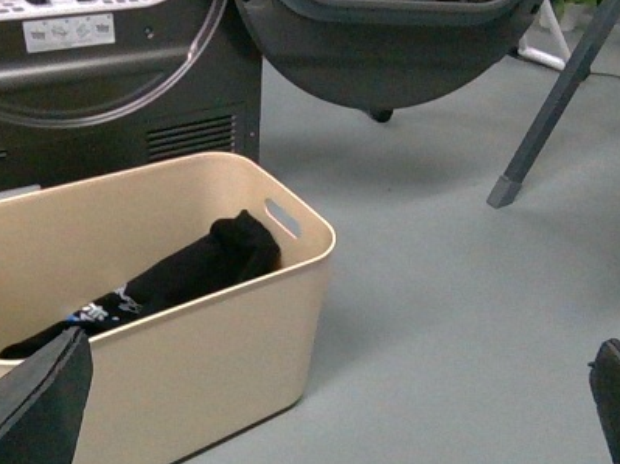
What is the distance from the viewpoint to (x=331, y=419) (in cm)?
74.7

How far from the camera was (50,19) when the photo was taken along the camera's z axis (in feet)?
2.69

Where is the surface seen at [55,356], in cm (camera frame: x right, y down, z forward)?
(-3.7, 1.8, 8.7)

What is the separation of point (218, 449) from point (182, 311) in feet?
0.75

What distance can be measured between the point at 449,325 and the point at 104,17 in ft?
2.18

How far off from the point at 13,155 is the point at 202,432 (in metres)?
0.48

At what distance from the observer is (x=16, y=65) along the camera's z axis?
814 millimetres

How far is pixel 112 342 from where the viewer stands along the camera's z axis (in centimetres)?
51.2

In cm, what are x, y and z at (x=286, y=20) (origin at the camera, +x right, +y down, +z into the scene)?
(-3.6, -31.6, 92.9)

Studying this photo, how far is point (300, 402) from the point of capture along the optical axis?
0.76 m

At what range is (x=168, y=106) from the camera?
3.069 ft

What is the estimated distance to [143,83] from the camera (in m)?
0.91

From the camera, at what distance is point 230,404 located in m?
0.66
